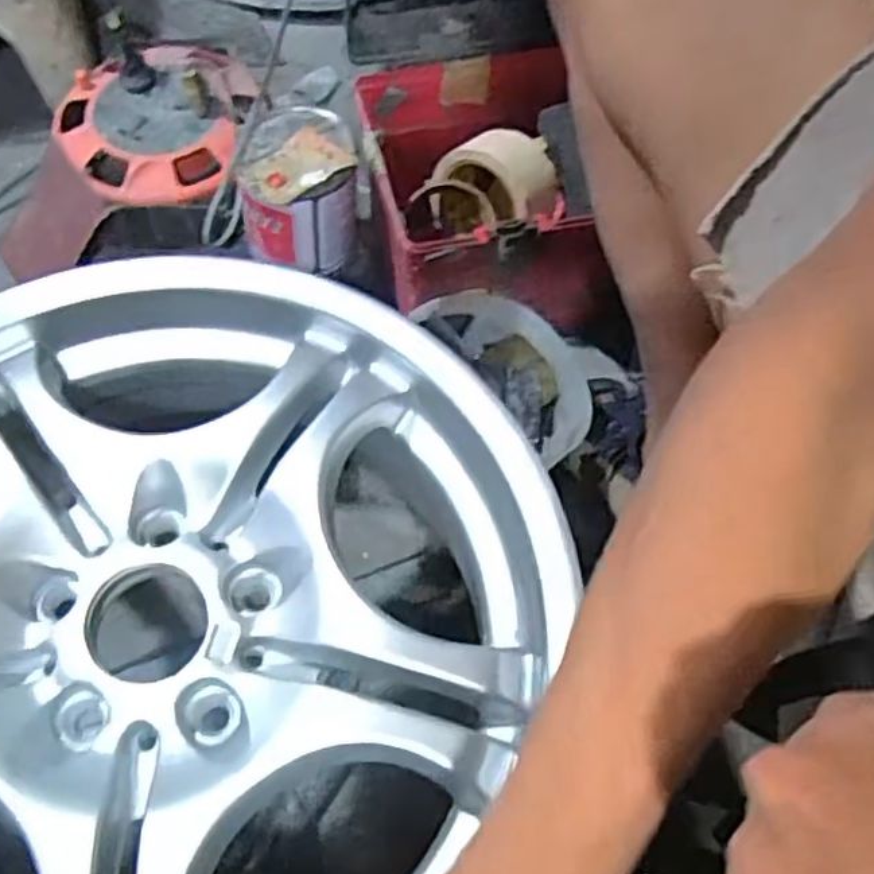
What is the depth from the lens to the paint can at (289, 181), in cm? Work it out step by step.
Opposite edges: (297, 105), (297, 270)
True span parallel to the image plane ~ 14.6 cm
Span in pixels = 270 - 105 = 165 px
Focal length ~ 830 px
Distance from the camera = focal length * true span / span in pixels = 830 * 14.6 / 165 = 73.4 cm
